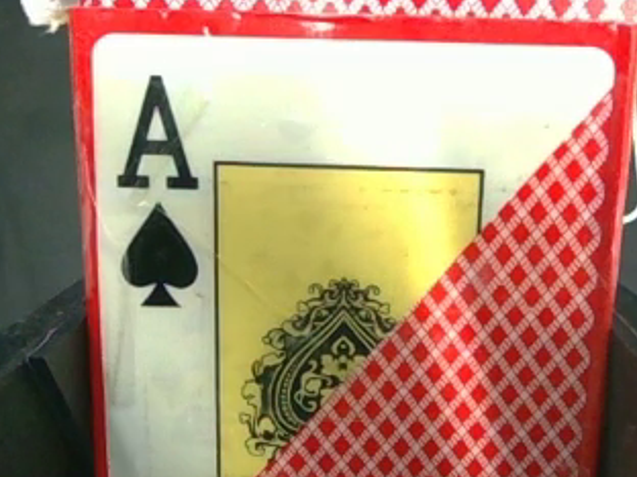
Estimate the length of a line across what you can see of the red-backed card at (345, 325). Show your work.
Actual span ≈ 6.2 cm
Edges: (92, 320), (606, 331)
Span in pixels = √((606 - 92)² + (331 - 320)²) = 514 px
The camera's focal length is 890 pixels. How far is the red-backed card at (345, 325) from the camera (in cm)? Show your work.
Depth = focal length · actual span / span in pixels = 890 · 6.2 / 514 = 10.7 cm
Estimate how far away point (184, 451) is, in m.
0.108
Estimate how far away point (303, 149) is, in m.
0.102
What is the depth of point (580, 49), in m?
0.099
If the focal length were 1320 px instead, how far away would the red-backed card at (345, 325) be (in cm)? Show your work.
Depth = focal length · actual span / span in pixels = 1320 · 6.2 / 514 = 15.9 cm
